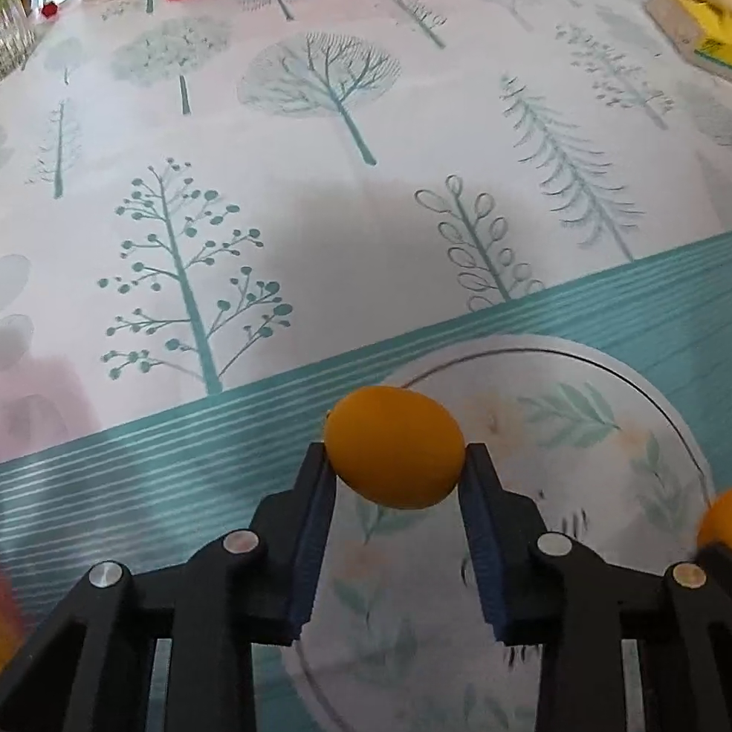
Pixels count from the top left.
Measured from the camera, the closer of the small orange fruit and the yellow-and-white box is the small orange fruit.
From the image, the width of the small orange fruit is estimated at thirty-six millimetres.
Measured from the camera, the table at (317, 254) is one hundred ninety-two millimetres away.
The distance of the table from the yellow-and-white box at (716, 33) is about four hundred thirty-eight millimetres.
